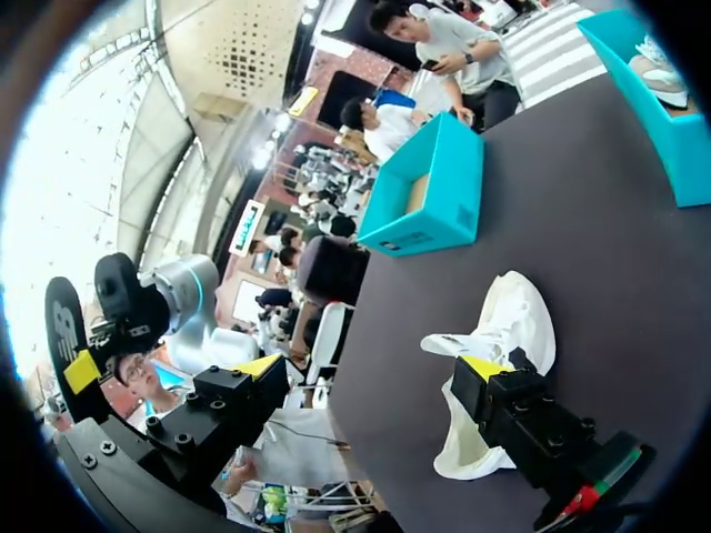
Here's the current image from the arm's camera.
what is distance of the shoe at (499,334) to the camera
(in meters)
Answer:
About 0.242 meters
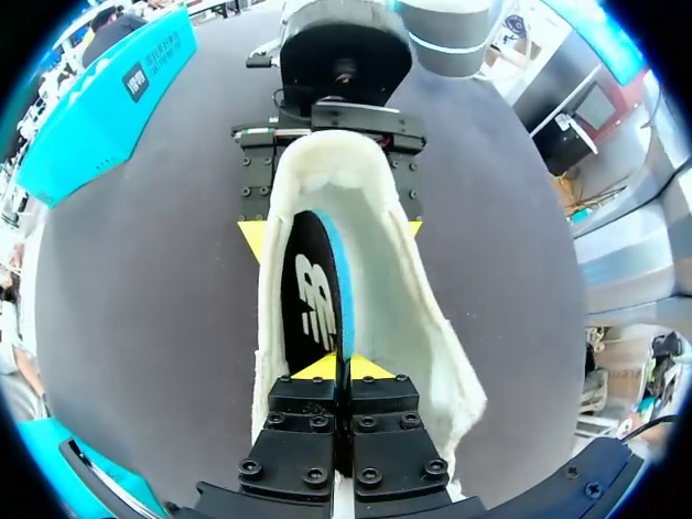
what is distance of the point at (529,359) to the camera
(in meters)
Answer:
About 0.184 meters
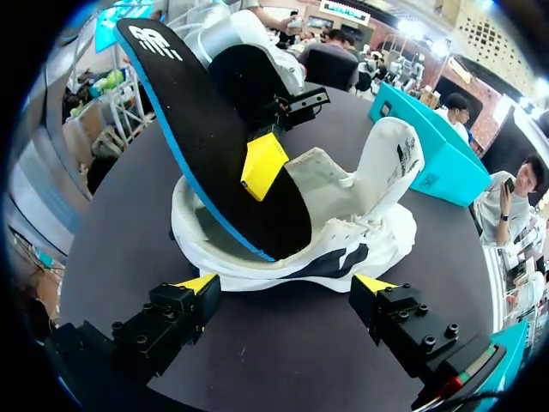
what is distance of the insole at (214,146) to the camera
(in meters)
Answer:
About 0.086 meters
